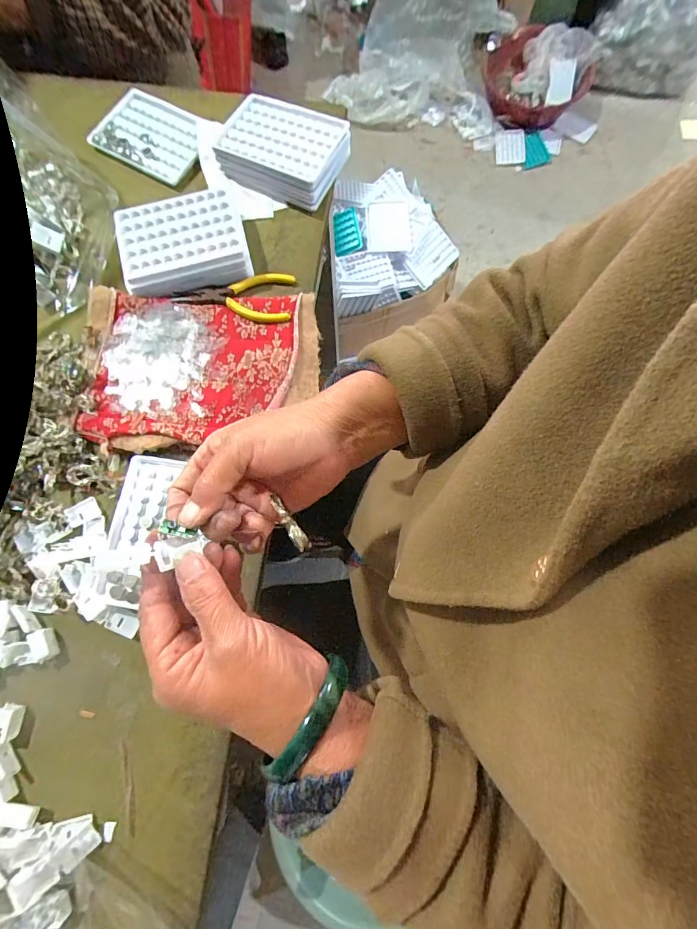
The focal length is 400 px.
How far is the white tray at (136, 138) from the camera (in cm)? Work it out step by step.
Endpoints: (106, 114), (198, 160)
Physical size ≈ 12.2 cm
Apparent size = √((198 - 106)² + (160 - 114)²) = 103 px
Depth = focal length · physical size / apparent size = 400 · 12.2 / 103 = 47.4 cm
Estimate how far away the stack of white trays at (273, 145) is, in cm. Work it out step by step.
Endpoints: (223, 124), (342, 170)
Physical size ≈ 14.4 cm
Apparent size = √((342 - 223)² + (170 - 124)²) = 128 px
Depth = focal length · physical size / apparent size = 400 · 14.4 / 128 = 45.0 cm
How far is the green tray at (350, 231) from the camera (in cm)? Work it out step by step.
Endpoints: (342, 208), (350, 255)
Physical size ≈ 10.4 cm
Apparent size = √((350 - 342)² + (255 - 208)²) = 48 px
Depth = focal length · physical size / apparent size = 400 · 10.4 / 48 = 86.7 cm
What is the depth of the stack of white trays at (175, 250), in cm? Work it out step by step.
Endpoints: (119, 259), (244, 231)
Physical size ≈ 13.5 cm
Apparent size = √((244 - 119)² + (259 - 231)²) = 128 px
Depth = focal length · physical size / apparent size = 400 · 13.5 / 128 = 42.2 cm
